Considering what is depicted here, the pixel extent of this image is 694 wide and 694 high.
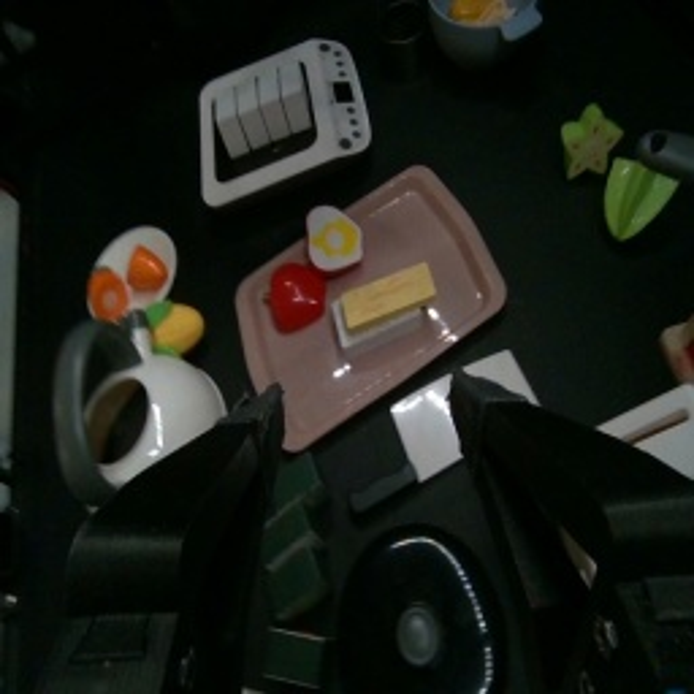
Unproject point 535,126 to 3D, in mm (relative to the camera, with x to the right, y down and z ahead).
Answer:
(192, -169, 437)

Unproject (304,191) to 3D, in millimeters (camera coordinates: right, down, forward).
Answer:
(-49, -126, 466)

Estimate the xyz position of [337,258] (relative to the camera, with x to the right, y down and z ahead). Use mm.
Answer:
(-11, -60, 396)

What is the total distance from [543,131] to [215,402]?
14.84 inches

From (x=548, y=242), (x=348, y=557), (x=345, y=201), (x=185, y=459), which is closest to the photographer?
(x=185, y=459)

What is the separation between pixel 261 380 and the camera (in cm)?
37.3

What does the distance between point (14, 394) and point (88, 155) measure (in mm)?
271

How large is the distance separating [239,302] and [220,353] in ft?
0.135

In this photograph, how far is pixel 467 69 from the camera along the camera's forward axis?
0.476m

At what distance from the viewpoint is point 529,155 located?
16.66 inches

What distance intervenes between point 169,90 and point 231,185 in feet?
0.830

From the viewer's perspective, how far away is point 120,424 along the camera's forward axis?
335mm

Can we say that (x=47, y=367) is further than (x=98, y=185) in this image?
No

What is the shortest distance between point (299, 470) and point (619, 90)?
428mm

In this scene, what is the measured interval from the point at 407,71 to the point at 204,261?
287 mm

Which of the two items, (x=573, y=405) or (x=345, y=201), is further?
(x=345, y=201)

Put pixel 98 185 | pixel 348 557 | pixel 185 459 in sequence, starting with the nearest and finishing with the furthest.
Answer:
1. pixel 185 459
2. pixel 348 557
3. pixel 98 185

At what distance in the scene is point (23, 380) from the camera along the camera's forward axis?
44.2cm

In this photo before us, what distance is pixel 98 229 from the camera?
0.512 m

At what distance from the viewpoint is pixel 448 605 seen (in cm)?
27.1

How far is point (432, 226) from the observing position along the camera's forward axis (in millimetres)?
412

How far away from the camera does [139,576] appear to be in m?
0.069

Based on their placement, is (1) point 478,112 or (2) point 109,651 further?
(1) point 478,112
